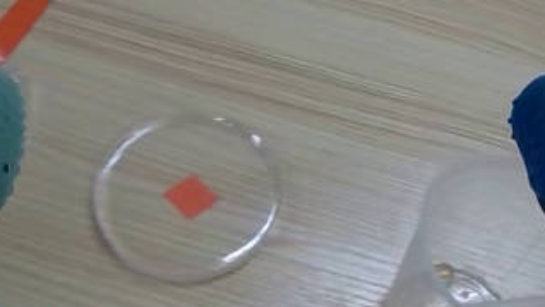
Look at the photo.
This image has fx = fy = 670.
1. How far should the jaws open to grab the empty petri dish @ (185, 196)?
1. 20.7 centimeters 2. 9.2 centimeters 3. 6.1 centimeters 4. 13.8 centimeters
2.
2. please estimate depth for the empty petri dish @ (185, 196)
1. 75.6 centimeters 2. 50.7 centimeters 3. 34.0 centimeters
3.
